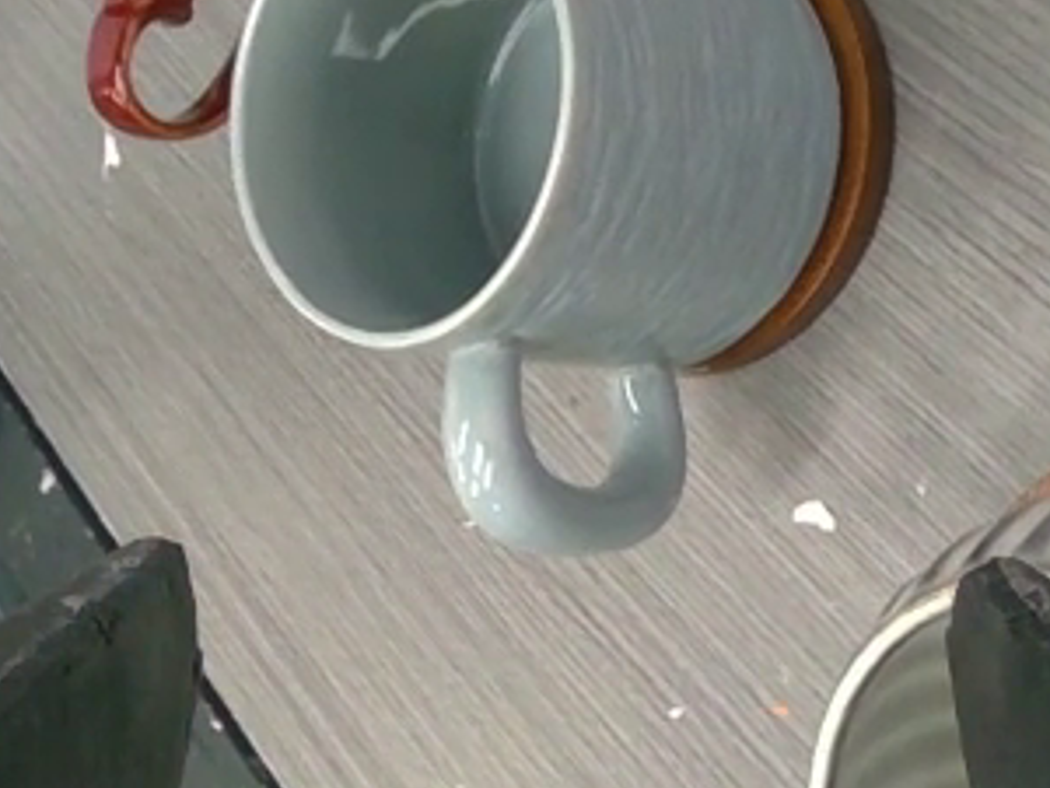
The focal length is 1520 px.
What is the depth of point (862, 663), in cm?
23.8
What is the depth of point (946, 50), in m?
0.315
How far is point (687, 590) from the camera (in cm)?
36.3
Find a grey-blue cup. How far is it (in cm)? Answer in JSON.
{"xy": [449, 169], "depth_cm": 35.7}
